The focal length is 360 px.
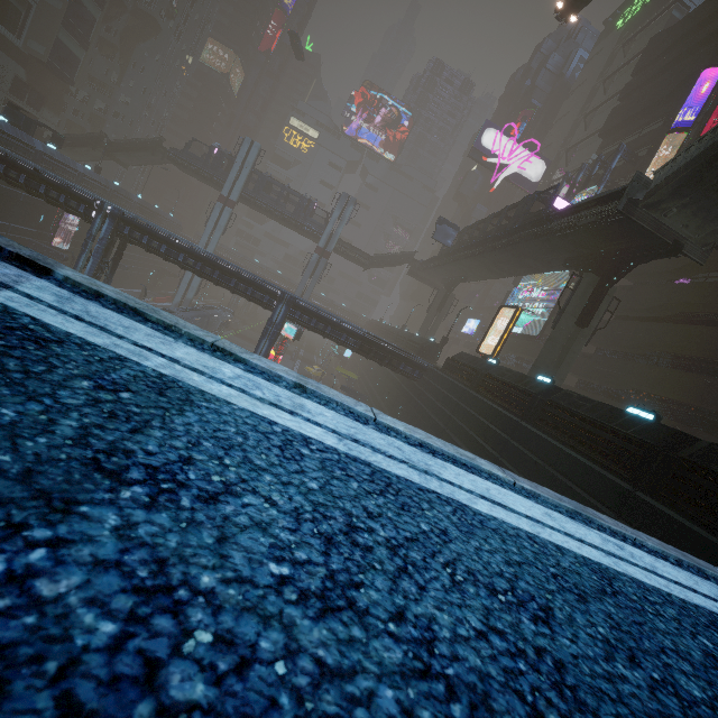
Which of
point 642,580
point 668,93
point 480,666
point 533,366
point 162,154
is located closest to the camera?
point 480,666

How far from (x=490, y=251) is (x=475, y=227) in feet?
22.9

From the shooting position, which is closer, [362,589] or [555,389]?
[362,589]

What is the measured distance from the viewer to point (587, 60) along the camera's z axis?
6869cm

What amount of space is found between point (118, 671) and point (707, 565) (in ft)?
15.7

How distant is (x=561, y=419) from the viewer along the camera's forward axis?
48.8ft

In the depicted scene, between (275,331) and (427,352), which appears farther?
(427,352)

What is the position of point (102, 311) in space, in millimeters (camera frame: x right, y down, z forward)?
(-1445, -269, 2023)

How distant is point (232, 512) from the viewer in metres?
0.95

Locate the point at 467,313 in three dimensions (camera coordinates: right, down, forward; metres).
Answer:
(20.24, -8.50, 67.12)

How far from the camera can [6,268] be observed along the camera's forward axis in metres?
1.90

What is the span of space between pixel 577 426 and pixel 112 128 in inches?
3342

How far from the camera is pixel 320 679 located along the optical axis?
0.64 metres

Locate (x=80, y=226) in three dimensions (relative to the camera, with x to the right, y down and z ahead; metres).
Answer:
(-33.17, -15.82, 42.72)

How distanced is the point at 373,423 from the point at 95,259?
30.9m

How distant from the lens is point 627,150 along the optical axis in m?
35.3

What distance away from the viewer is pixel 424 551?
4.01 feet

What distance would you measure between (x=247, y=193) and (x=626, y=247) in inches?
1738

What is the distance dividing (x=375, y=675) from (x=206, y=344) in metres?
2.12

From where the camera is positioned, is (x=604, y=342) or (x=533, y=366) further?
(x=604, y=342)

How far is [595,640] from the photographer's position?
3.96 ft

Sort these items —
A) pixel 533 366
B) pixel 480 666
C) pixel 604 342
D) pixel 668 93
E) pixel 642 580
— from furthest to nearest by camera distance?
pixel 668 93
pixel 604 342
pixel 533 366
pixel 642 580
pixel 480 666

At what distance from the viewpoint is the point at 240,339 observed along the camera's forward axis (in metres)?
69.9
